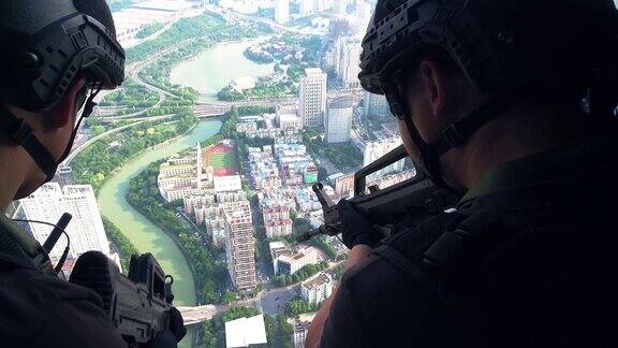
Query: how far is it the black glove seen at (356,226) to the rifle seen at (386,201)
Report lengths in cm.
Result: Best guess: 17.4 cm.
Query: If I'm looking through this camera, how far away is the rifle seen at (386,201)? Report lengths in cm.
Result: Close to 151.8 cm.
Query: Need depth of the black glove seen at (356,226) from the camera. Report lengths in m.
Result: 1.372 m from the camera.
